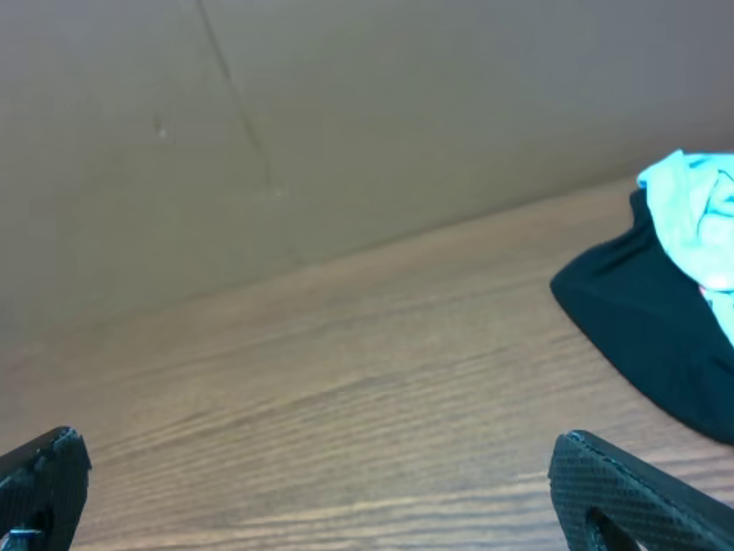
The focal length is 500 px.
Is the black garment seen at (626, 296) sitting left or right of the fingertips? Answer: Right, I think.
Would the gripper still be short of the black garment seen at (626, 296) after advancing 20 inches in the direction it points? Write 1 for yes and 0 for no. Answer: 0
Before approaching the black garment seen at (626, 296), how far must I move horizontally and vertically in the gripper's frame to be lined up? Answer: It's 9.1 inches to the right and 3.9 inches down.
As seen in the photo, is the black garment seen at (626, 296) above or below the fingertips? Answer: In the photo, the black garment seen at (626, 296) is above the fingertips.
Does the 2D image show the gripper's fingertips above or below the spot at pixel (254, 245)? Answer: The gripper's fingertips appear below the spot at pixel (254, 245) in the 2D image.
